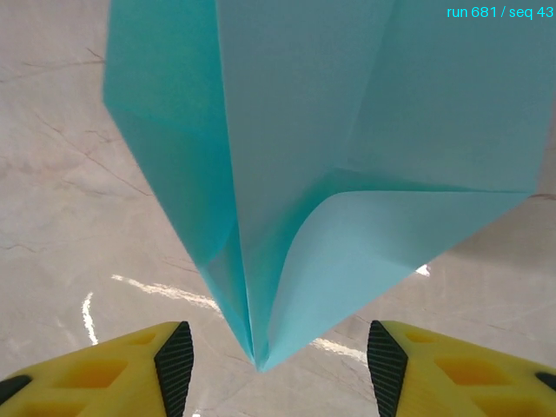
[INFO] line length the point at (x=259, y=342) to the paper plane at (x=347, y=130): 3 inches
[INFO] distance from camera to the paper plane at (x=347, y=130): 4 inches
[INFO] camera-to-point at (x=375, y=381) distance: 3 inches
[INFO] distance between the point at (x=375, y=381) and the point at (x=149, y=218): 4 inches
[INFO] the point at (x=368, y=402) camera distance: 6 inches
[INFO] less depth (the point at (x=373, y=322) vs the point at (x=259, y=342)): The point at (x=373, y=322)
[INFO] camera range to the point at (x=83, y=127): 5 inches
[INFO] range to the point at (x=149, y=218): 6 inches
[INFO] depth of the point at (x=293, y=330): 5 inches
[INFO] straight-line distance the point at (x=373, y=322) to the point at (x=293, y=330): 2 inches
